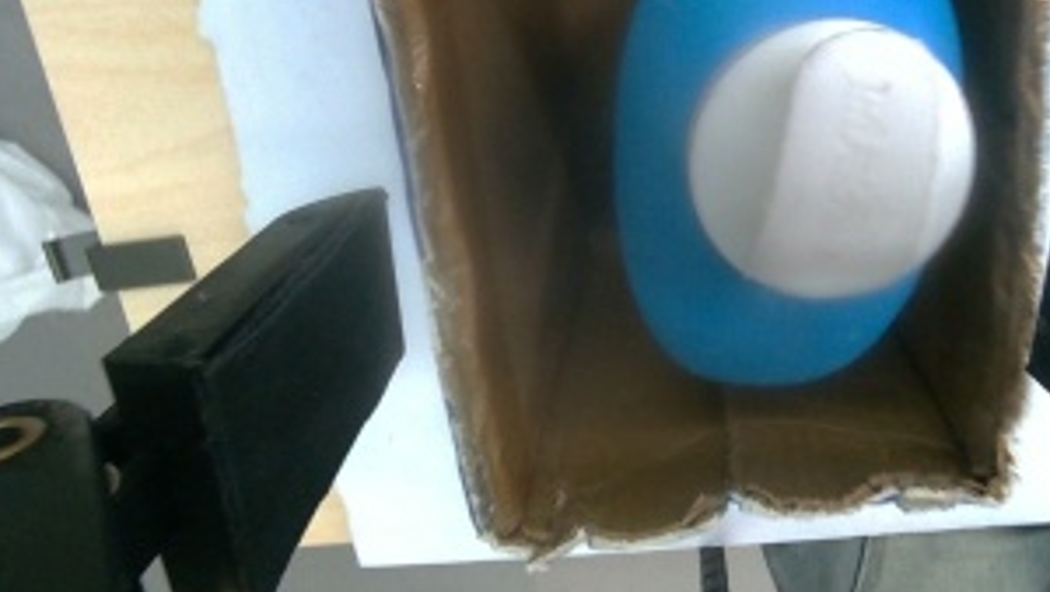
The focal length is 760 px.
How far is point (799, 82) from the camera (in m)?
0.08
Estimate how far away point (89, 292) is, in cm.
108.5
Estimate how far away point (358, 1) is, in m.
0.28
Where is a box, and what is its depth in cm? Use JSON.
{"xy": [565, 401], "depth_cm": 17.4}
